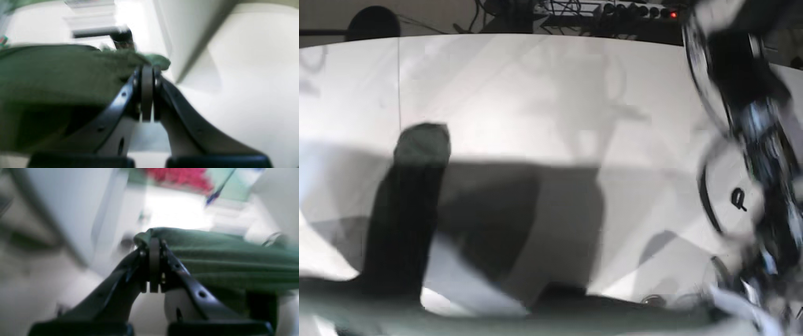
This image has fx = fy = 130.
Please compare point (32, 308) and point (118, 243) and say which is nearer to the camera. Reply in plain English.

The nearer one is point (32, 308).

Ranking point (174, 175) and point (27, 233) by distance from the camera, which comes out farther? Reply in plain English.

Point (174, 175).

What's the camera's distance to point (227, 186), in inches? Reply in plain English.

Depth: 32.0 inches.

